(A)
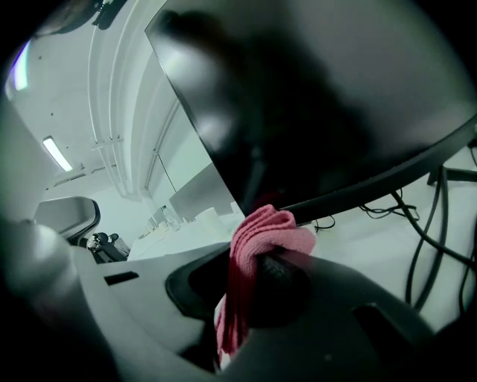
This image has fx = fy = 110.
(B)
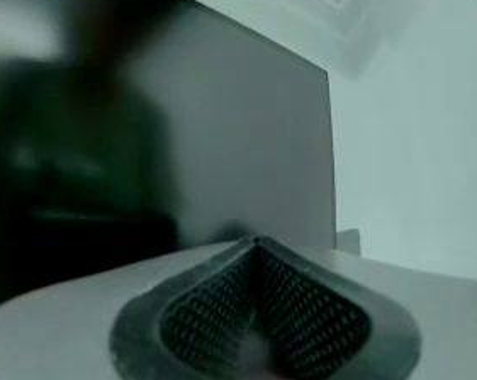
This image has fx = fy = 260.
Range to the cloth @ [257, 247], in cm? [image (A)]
8.1cm.

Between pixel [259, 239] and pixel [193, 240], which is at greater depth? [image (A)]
Pixel [193, 240].

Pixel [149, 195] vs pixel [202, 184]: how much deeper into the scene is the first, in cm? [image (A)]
193.7cm.

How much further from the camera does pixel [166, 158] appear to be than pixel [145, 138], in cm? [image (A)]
26.1cm.

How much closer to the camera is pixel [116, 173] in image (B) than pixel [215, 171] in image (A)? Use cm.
37.1cm.

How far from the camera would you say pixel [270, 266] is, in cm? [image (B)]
10.9cm.

